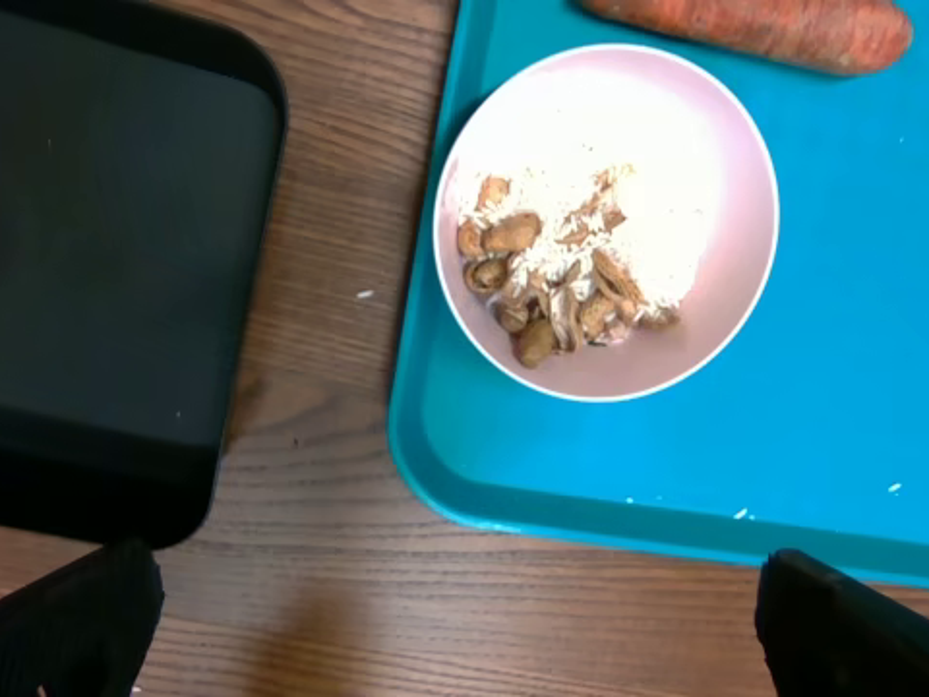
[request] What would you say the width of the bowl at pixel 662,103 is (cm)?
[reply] About 11.9 centimeters.
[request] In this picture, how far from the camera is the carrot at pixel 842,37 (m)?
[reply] About 0.227 meters.
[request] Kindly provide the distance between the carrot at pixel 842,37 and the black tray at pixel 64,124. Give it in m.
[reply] About 0.287 meters.
